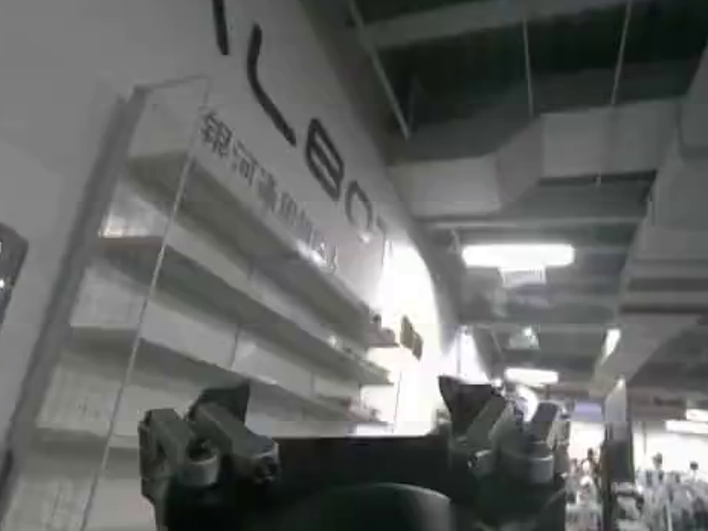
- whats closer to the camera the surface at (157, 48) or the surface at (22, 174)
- The surface at (22, 174).
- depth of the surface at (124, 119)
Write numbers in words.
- Two hundred centimetres.
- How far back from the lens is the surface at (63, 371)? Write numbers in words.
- One hundred fifty-five centimetres.
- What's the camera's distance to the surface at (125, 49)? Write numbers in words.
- Two hundred three centimetres.
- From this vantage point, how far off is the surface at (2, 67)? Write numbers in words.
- One hundred fifty-three centimetres.
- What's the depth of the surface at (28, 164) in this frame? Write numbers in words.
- One hundred sixty centimetres.
